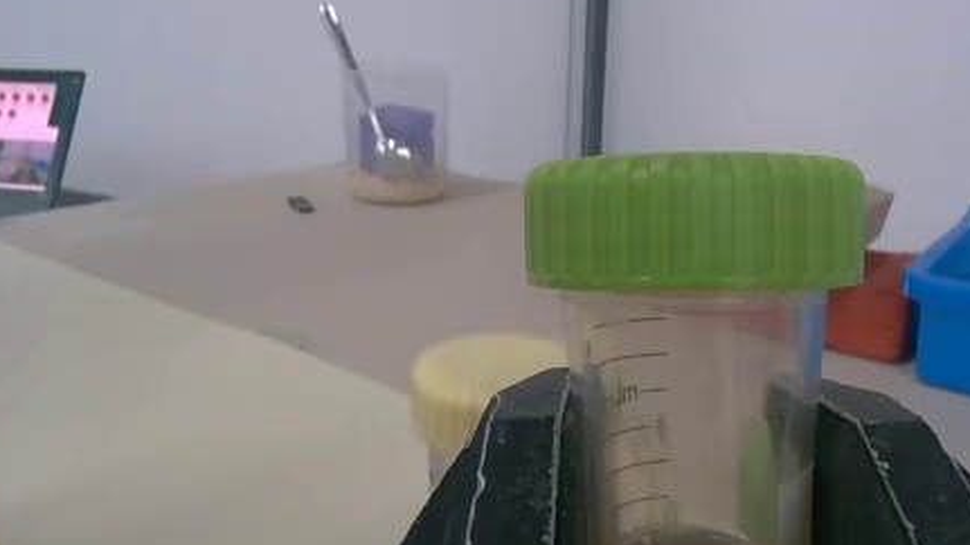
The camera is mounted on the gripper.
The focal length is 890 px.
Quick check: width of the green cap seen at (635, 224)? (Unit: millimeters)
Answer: roughly 11 mm
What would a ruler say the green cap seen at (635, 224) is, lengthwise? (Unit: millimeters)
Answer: I'd put the green cap seen at (635, 224) at 31 mm.
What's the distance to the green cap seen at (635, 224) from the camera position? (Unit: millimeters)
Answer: 75 mm, roughly.
